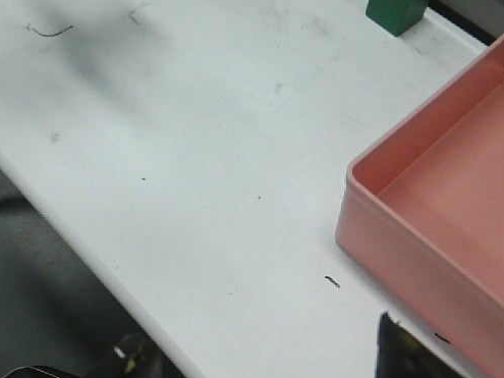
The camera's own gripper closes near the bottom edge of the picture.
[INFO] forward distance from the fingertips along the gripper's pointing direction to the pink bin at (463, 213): 0.34 m.
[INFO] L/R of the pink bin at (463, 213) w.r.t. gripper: Right.
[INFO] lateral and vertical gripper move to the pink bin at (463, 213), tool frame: 0.19 m right and 0.08 m down.
